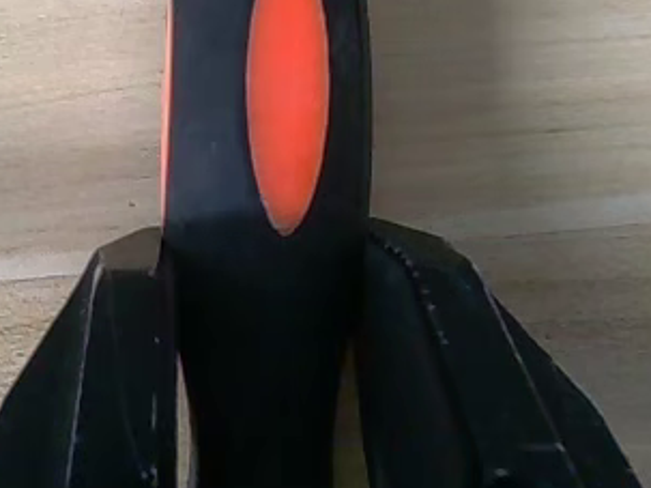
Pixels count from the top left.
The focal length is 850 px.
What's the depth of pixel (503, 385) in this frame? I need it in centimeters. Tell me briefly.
The depth of pixel (503, 385) is 7.4 centimeters.
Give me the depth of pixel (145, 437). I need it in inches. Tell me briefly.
Pixel (145, 437) sits 2.7 inches from the camera.
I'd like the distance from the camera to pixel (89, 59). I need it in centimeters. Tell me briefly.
The depth of pixel (89, 59) is 11.4 centimeters.
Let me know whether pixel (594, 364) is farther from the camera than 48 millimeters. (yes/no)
yes
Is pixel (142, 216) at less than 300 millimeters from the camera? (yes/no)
yes
